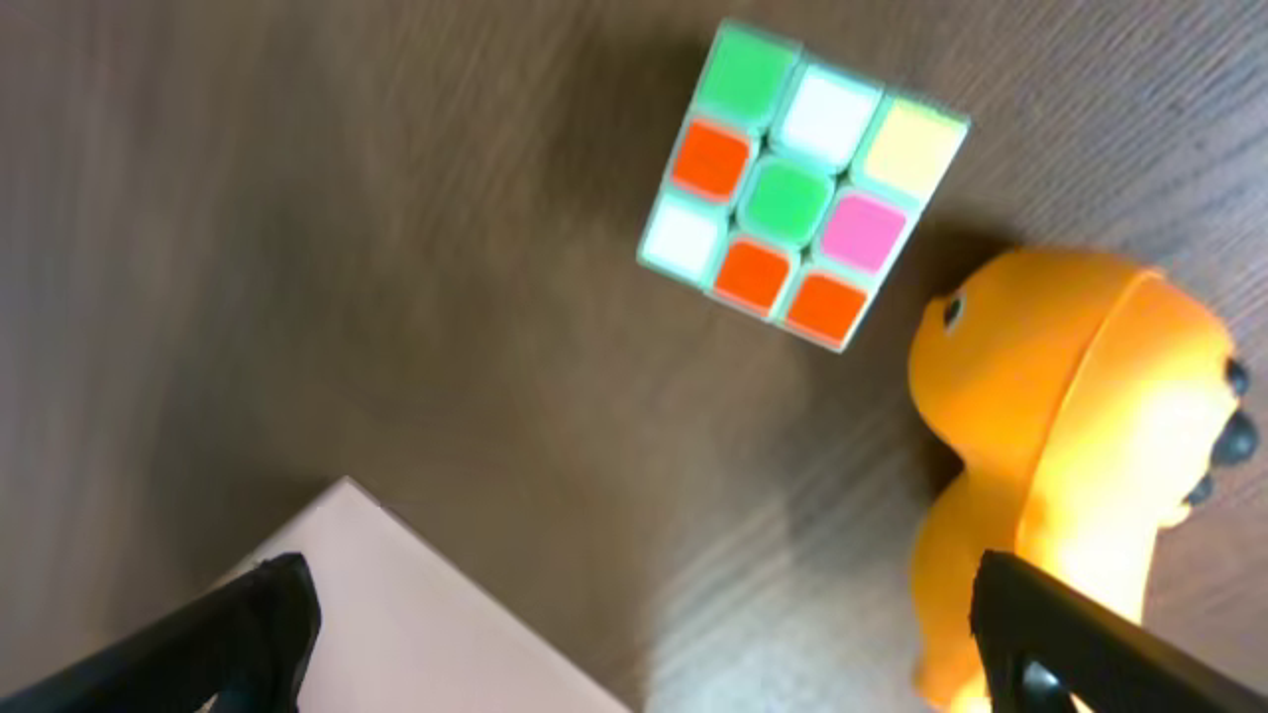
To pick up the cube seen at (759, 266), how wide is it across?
0.7 inches.
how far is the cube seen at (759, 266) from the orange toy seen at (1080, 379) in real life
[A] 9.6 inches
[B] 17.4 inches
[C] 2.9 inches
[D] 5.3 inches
[C] 2.9 inches
